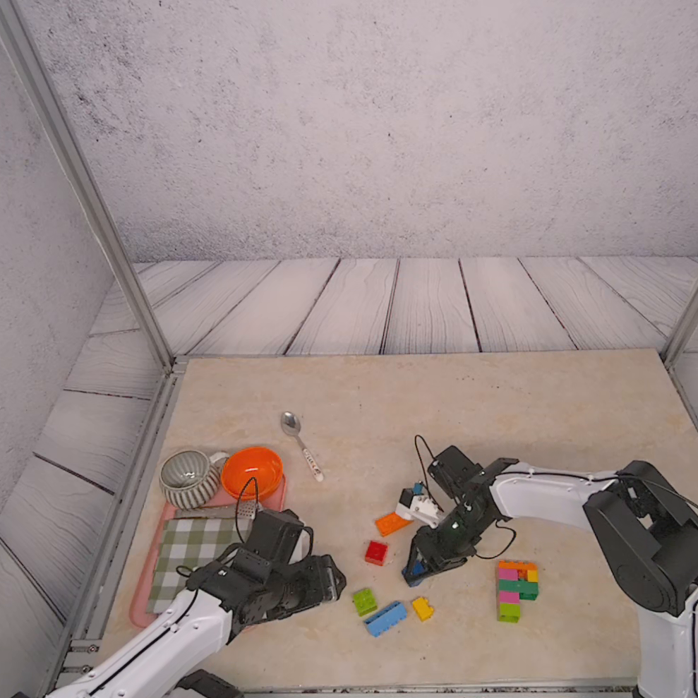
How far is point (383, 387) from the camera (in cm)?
118.5
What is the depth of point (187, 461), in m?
1.006
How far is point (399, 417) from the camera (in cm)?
112.6
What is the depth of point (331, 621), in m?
0.857
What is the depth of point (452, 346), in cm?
125.7
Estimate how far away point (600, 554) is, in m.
0.555
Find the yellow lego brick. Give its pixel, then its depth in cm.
(421, 608), 85.8 cm
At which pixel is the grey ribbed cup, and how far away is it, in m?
(190, 479), 1.018 m
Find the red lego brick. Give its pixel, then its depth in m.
(376, 552), 0.913 m
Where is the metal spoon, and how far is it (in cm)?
(289, 420), 109.9 cm
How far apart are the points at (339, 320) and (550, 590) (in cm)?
69.4
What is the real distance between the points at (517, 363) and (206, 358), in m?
0.730
